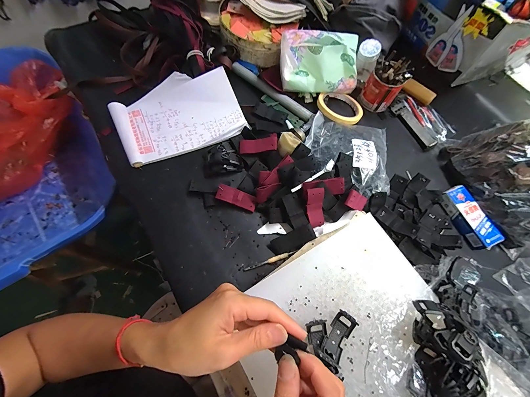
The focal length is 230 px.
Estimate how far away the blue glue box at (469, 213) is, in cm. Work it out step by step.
Edges: (446, 190), (492, 247)
True span ≈ 12.5 cm
Span in pixels = √((492 - 446)² + (247 - 190)²) = 73 px
Distance = focal length × true span / span in pixels = 230 × 12.5 / 73 = 39.4 cm
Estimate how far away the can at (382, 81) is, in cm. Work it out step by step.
Edges: (405, 57), (365, 108)
True span ≈ 12.8 cm
Span in pixels = √((405 - 365)² + (108 - 57)²) = 65 px
Distance = focal length × true span / span in pixels = 230 × 12.8 / 65 = 45.3 cm
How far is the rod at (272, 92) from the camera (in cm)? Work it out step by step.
Edges: (232, 64), (310, 118)
True span ≈ 19.2 cm
Span in pixels = √((310 - 232)² + (118 - 64)²) = 95 px
Distance = focal length × true span / span in pixels = 230 × 19.2 / 95 = 46.5 cm
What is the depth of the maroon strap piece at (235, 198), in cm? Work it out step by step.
Edges: (217, 190), (255, 205)
True span ≈ 6.7 cm
Span in pixels = √((255 - 217)² + (205 - 190)²) = 41 px
Distance = focal length × true span / span in pixels = 230 × 6.7 / 41 = 37.6 cm
